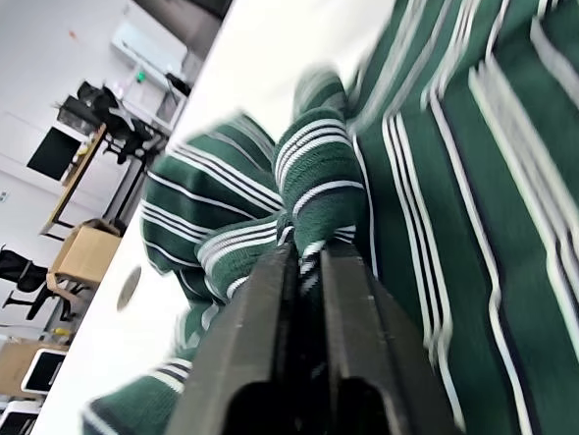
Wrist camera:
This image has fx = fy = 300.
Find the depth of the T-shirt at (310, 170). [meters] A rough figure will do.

0.09

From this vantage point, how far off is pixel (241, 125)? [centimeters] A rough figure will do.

14

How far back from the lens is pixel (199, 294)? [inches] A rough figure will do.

5

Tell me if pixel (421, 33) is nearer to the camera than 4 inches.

No.

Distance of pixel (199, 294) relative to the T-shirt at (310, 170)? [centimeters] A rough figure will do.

9

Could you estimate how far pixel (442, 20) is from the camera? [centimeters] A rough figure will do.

16

